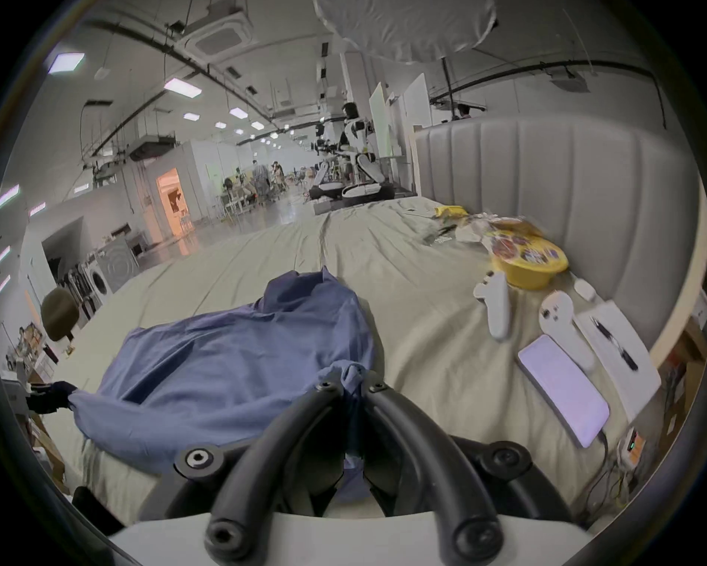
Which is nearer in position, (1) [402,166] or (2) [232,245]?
(2) [232,245]

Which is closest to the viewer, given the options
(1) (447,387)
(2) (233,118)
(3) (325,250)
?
(1) (447,387)

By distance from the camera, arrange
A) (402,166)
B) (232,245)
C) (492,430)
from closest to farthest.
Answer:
(492,430)
(232,245)
(402,166)

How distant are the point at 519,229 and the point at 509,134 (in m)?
0.263

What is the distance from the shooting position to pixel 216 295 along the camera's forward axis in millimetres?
467

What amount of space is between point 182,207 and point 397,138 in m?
6.763

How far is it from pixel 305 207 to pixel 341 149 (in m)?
1.937

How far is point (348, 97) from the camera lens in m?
4.329

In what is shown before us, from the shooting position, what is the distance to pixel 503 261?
1.031 ft

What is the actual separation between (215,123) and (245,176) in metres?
2.551

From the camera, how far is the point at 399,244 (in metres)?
0.539

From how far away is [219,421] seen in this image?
175mm

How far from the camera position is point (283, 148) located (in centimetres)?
576.6

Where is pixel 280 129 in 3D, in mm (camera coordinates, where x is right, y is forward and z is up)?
(-2446, 5564, 5123)

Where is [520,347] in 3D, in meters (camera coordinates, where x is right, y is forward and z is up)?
(0.231, 0.224, -0.089)

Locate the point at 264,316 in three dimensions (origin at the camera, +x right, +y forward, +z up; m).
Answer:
(-0.154, 0.344, -0.058)

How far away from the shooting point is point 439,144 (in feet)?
2.211

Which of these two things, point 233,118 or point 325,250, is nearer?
point 325,250

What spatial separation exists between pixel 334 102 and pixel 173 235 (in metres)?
7.005

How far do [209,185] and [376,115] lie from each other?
5.597 m

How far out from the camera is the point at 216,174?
212.47 inches

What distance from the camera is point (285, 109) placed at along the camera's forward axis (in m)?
5.281

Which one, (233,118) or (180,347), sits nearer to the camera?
(180,347)
